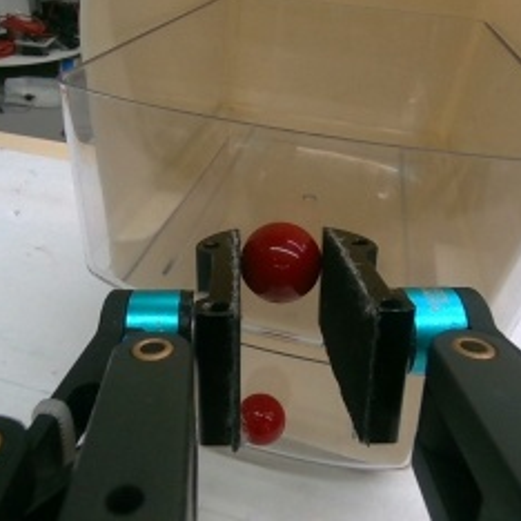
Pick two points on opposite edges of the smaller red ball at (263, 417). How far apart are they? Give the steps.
True size ≈ 1.6 cm
Edges: (261, 395), (267, 443)
Apparent size = √((267 - 261)² + (443 - 395)²) = 48 px
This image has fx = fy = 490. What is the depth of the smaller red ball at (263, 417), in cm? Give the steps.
Depth = focal length · true size / apparent size = 490 · 1.6 / 48 = 16.3 cm
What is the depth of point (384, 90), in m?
0.295
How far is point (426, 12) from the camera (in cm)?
26.8
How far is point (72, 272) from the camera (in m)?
0.310
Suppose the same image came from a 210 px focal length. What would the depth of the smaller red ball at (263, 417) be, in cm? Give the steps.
Depth = focal length · true size / apparent size = 210 · 1.6 / 48 = 7.0 cm
